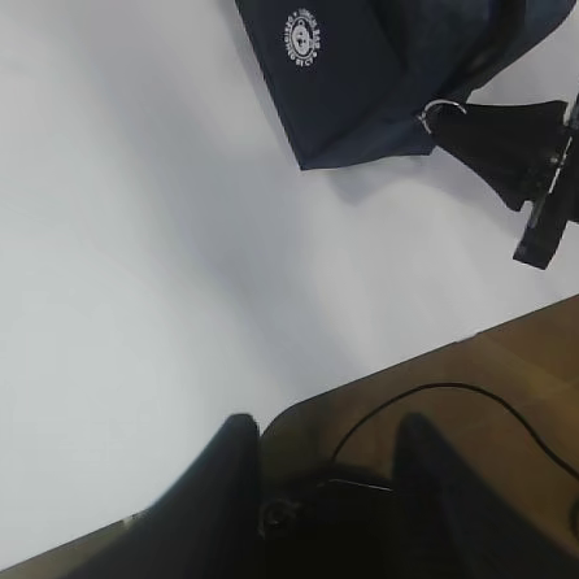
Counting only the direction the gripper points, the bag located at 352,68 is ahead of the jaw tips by 12.7 inches.
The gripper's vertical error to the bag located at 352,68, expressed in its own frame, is 2.3 inches up.
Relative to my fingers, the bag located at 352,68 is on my right.
